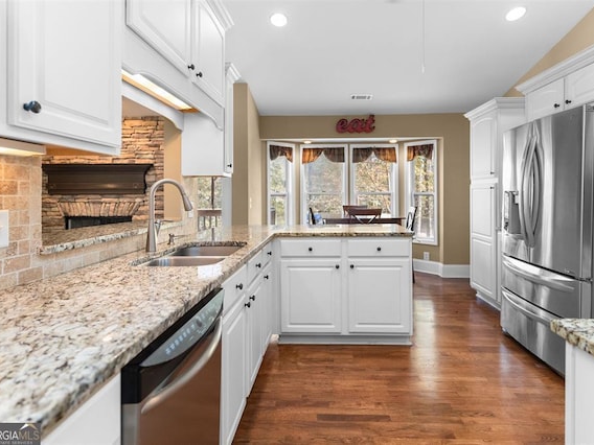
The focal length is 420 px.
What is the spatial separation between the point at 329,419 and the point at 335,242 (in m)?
1.40

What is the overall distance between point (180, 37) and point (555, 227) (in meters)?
2.59

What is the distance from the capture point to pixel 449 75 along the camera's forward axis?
5.21 metres

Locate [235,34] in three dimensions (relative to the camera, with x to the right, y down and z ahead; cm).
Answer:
(-64, -197, 442)

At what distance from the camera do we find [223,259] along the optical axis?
79.9 inches

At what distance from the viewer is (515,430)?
206cm

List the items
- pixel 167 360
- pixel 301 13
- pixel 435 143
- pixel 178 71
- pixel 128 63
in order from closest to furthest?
pixel 167 360
pixel 128 63
pixel 178 71
pixel 301 13
pixel 435 143

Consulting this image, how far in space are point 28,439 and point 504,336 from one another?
372 cm

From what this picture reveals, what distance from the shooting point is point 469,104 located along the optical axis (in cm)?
605

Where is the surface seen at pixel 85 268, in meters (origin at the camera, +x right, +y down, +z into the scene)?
(-0.84, 0.19, 1.70)

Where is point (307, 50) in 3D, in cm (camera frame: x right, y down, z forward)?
(13, -194, 472)

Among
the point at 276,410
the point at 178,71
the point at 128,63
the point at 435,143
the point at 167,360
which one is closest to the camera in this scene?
the point at 167,360

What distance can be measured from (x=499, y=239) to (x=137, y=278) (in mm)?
4016

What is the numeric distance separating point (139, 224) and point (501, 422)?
2.34 m

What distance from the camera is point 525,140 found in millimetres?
3163

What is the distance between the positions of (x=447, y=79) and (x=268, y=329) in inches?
160

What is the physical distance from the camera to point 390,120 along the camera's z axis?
647 centimetres

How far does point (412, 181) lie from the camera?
696cm

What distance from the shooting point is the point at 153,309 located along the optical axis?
3.44 ft

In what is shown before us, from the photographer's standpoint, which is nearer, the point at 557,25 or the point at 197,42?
the point at 197,42

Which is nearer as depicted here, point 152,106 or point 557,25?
point 152,106

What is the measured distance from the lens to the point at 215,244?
265 cm

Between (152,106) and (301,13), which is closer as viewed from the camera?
(152,106)
